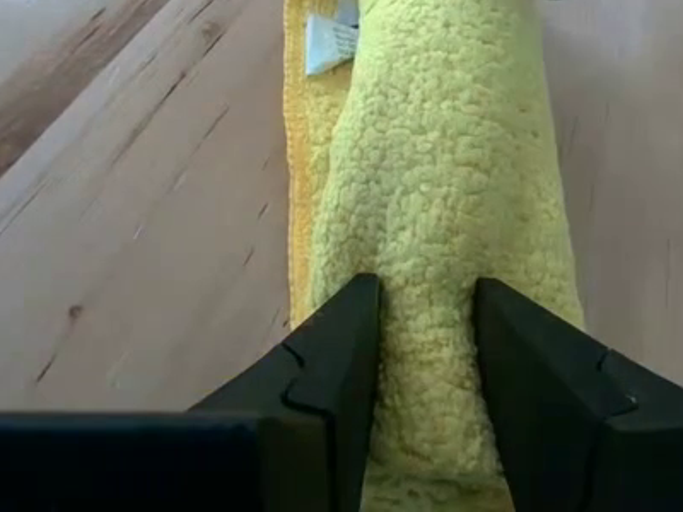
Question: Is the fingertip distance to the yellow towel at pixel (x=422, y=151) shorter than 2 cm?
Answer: No

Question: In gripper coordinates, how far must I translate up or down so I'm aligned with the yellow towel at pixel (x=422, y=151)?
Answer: Up 2.8 cm

